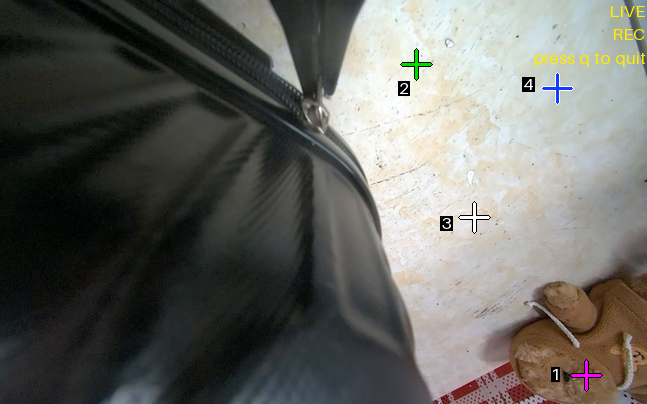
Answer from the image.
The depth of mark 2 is 7.6 inches.
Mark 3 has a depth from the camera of 10.9 inches.
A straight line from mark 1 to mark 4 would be 14.7 inches long.
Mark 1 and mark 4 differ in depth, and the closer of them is mark 4.
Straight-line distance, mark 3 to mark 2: 7.3 inches.
